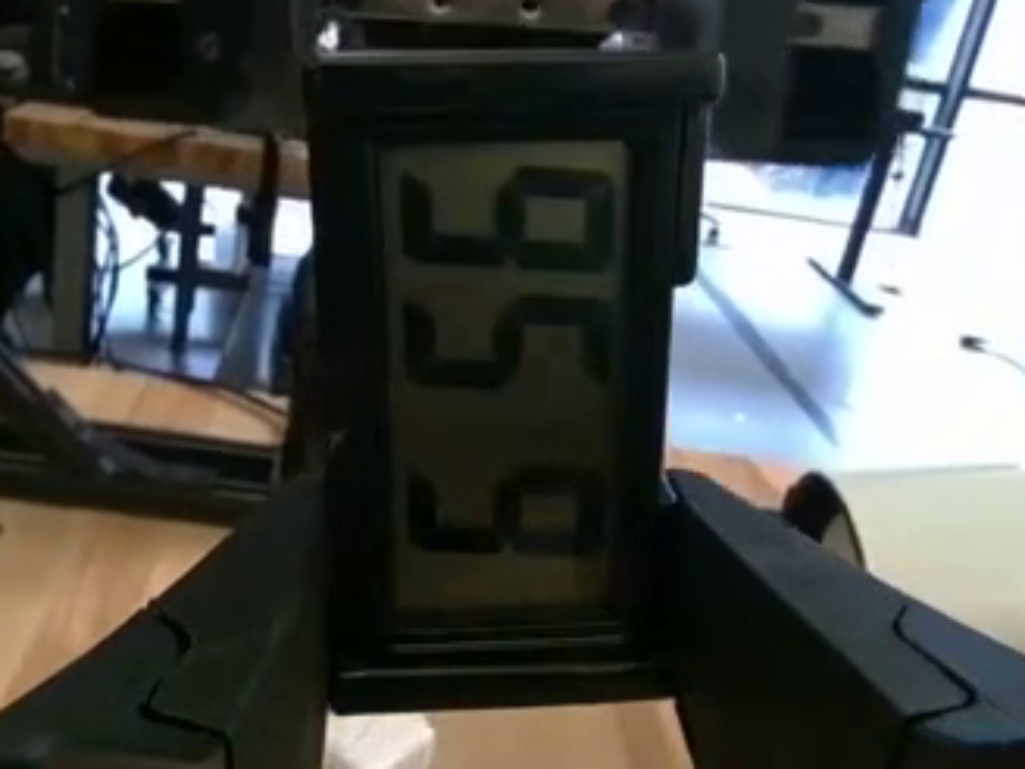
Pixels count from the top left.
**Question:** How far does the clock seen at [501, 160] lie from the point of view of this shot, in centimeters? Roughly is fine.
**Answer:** 9 cm

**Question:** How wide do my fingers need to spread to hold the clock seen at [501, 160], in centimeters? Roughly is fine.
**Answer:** 3 cm

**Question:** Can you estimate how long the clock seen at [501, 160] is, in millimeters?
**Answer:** 56 mm

